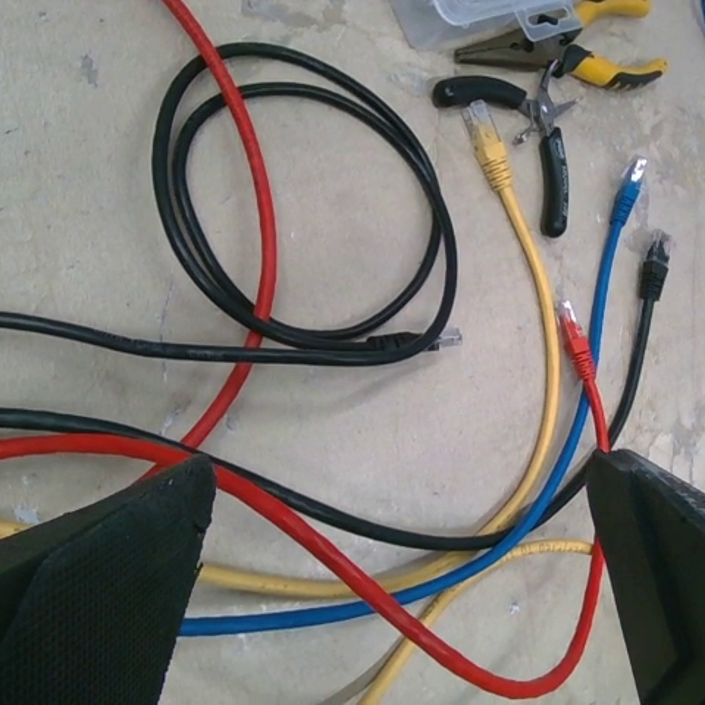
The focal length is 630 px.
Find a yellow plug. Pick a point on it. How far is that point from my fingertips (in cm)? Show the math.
Where the fingertips would meet: at (412, 462), depth ≈ 14.8 cm
Yellow plug: at (489, 147), depth ≈ 31.5 cm
Forward = object depth - fingertip depth = 31.5 - 14.8 = 16.7 cm
Right of the fingertips ≈ 3.0 cm
Down from the fingertips ≈ -12.9 cm
Total distance = √(forward² + right² + down²) = √(16.7² + 3.0² + (-12.9)²) = 21.3 cm
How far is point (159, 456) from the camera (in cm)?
19.6
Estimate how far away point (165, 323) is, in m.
0.23
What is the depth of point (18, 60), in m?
0.21
